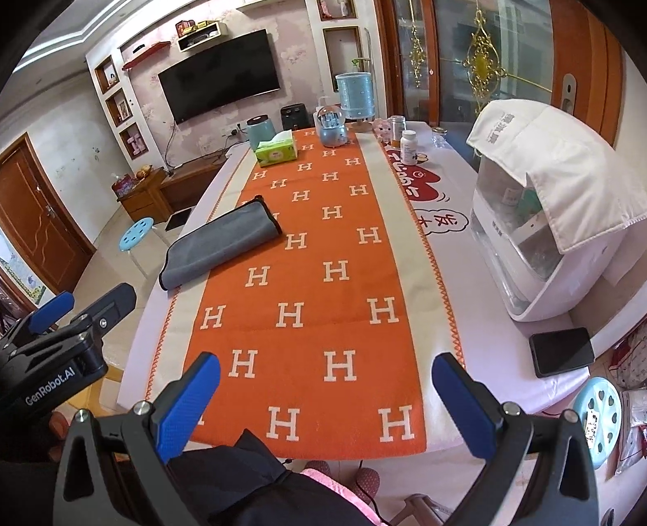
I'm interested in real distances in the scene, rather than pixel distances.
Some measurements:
distance from the spot at (381, 491) to the spot at (310, 156) is roughly 129 cm
Between the spot at (282, 109) and the spot at (141, 329), the distance is 208 cm.
In this image, the depth of the spot at (146, 354) is roughly 38 cm.
The camera is separated from the spot at (282, 109) by 189 cm.
Looking at the spot at (456, 339) and the spot at (310, 156), the camera sits closer to the spot at (456, 339).
